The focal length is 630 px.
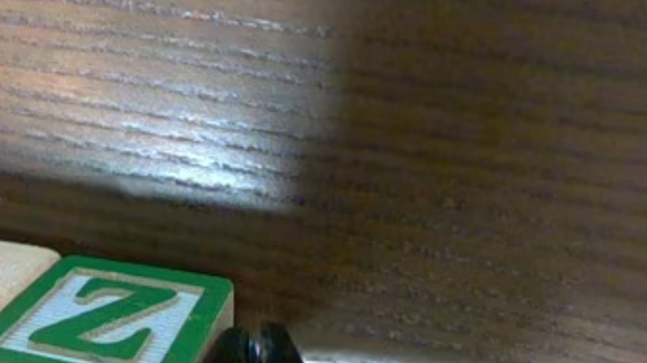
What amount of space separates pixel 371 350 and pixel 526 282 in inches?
1.00

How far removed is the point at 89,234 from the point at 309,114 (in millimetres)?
43

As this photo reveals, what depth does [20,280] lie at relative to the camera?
93mm

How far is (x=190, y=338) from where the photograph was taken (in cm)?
8.6

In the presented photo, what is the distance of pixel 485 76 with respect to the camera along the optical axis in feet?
0.296

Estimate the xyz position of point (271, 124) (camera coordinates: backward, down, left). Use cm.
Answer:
(-9.5, -0.9, 0.8)

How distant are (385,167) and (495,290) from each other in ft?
0.079

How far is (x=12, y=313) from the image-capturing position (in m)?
0.086

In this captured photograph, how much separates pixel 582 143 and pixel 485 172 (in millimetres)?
13

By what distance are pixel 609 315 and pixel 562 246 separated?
0.012 meters

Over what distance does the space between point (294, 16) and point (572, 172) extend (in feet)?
0.146

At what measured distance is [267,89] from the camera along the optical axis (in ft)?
0.310

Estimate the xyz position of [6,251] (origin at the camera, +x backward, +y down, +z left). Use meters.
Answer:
(-0.101, 0.012, 0.054)

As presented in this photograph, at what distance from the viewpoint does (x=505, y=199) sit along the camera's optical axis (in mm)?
94

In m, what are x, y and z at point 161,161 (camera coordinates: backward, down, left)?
(-0.099, -0.003, 0.026)

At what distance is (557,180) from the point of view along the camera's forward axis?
3.63 inches

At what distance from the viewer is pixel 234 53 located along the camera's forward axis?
9.4 cm

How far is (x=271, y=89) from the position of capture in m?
0.094

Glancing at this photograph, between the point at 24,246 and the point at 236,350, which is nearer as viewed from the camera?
the point at 236,350
